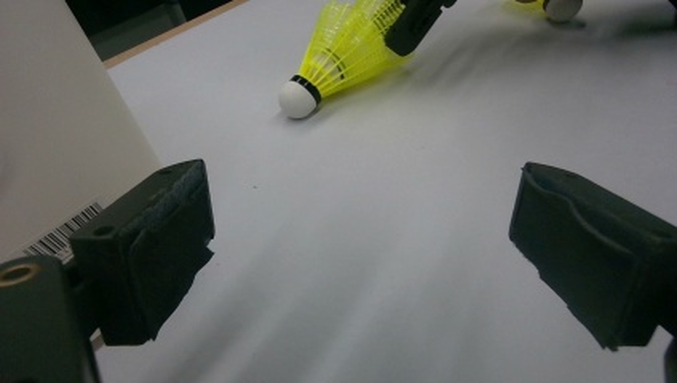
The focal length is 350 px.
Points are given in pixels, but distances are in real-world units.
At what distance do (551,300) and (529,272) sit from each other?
0.044ft

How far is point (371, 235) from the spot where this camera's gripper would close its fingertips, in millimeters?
56

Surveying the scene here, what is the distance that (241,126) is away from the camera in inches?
9.94

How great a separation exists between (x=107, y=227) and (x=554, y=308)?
14.6 centimetres

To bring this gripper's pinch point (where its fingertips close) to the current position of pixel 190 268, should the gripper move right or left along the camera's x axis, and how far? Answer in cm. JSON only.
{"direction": "left", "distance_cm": 4.6}

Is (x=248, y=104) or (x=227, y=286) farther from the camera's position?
(x=248, y=104)

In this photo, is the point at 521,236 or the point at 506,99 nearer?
the point at 521,236

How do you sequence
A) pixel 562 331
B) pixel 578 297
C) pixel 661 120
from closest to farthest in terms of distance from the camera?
pixel 578 297, pixel 562 331, pixel 661 120

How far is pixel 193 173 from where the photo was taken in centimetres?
8.9

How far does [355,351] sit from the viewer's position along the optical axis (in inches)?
5.02

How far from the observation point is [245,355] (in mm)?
132

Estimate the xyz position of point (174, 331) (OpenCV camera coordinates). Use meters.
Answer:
(-0.068, 0.059, 0.143)

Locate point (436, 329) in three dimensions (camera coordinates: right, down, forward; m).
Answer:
(0.037, 0.052, 0.129)

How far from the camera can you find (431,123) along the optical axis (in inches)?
8.86

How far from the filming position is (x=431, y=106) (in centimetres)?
23.9

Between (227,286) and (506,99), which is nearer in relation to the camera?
(227,286)

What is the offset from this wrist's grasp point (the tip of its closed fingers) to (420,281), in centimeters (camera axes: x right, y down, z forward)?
(2.4, 3.1, 3.2)

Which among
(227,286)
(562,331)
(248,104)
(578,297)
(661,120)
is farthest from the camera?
(248,104)

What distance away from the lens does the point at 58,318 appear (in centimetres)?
5.0

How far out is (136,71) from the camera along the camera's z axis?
1.191 feet

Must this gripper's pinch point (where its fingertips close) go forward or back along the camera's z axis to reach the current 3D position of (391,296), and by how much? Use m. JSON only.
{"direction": "forward", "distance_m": 0.029}

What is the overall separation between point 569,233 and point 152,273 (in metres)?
0.088

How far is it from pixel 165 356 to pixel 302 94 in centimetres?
17.2

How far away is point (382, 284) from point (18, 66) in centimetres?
14.8

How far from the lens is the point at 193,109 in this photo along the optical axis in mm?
283

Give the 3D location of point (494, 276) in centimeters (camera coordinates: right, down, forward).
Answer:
(6.5, 3.5, 14.2)

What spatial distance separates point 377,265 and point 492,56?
220 mm
